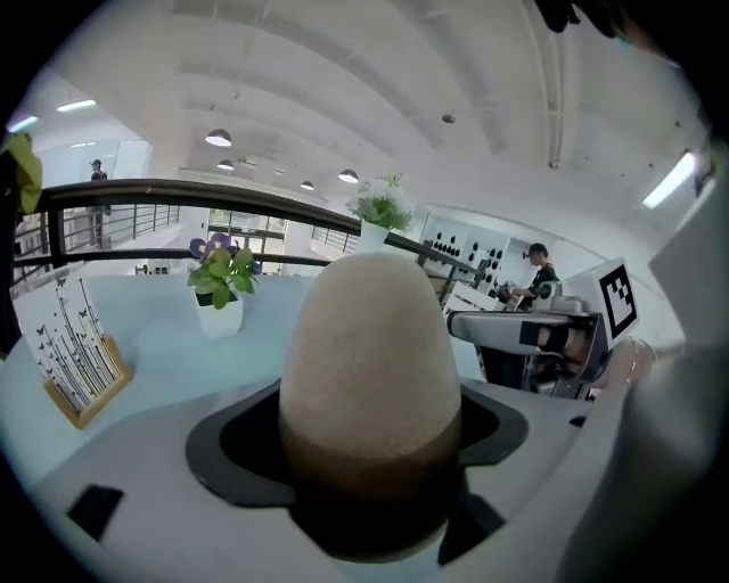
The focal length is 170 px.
Query: From the camera's point of view, is the spot at column 507, row 218 or the spot at column 459, row 206 farther away?
Result: It's the spot at column 459, row 206.
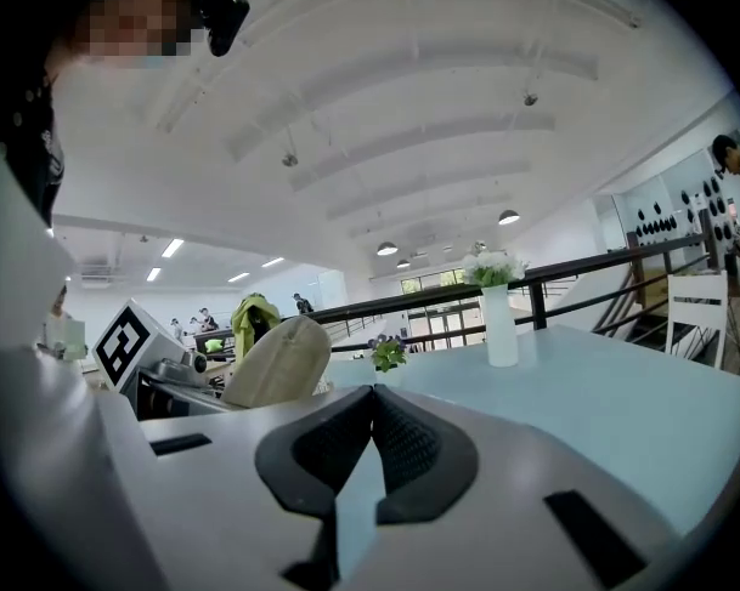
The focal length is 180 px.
Query: From the camera's point of view, is the spot at column 210, row 351 or the spot at column 401, row 183 farther away?
Result: It's the spot at column 401, row 183.
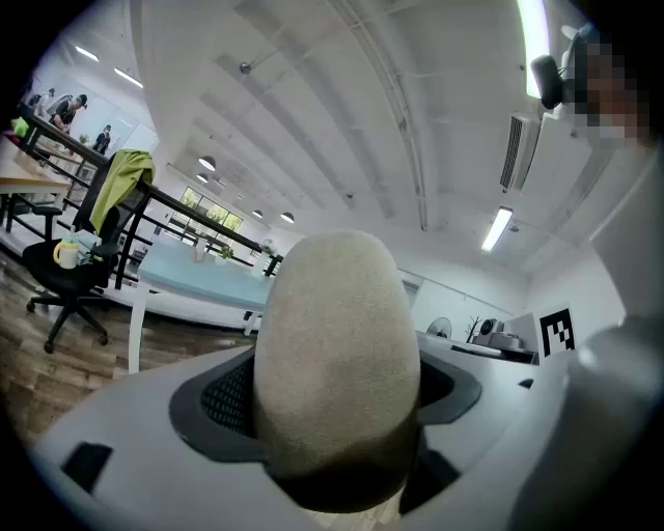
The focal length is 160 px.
Query: From the camera's point of view, is the spot at column 260, row 234 or the spot at column 431, row 165 farther away?
Result: It's the spot at column 260, row 234.
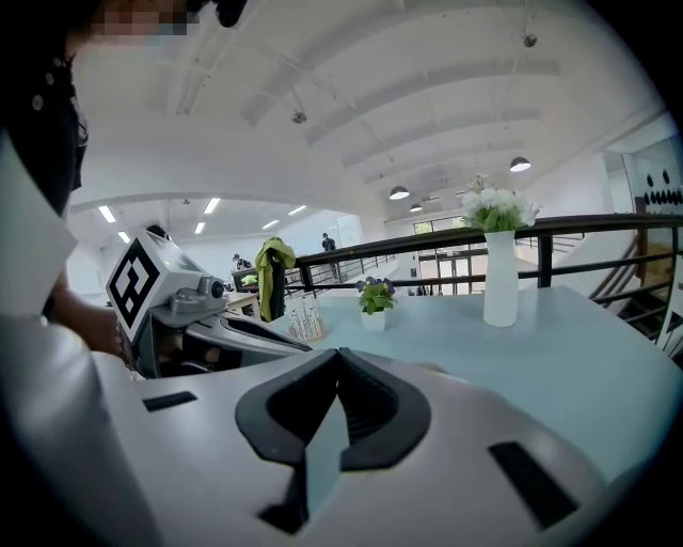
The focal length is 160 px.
Query: From the camera's point of view, is the spot at column 261, row 182 or the spot at column 406, row 330 farther away?
Result: It's the spot at column 261, row 182.
